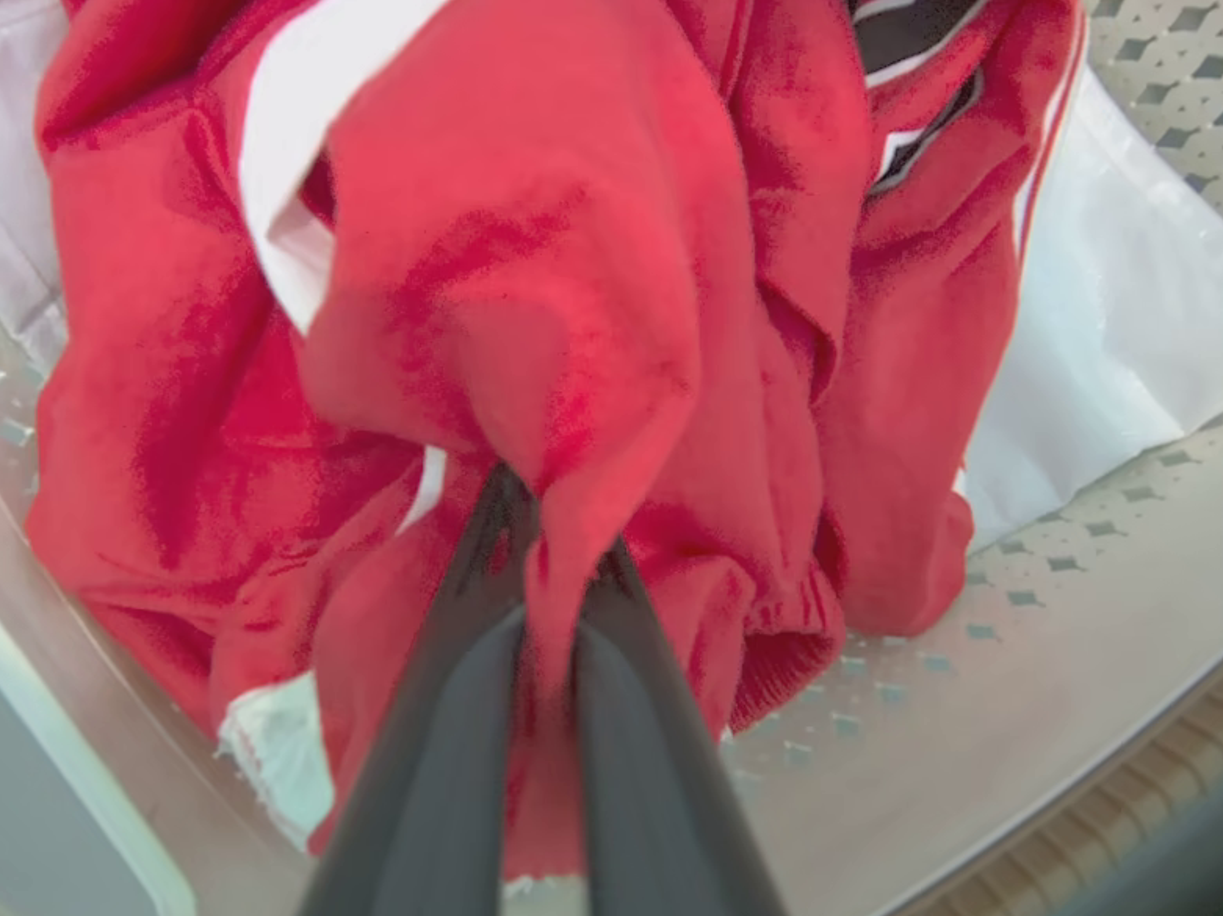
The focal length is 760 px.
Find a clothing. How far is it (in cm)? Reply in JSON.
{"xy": [774, 312], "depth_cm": 13.6}
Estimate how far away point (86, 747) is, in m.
0.126
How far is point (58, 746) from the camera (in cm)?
12.1
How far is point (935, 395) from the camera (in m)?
0.148
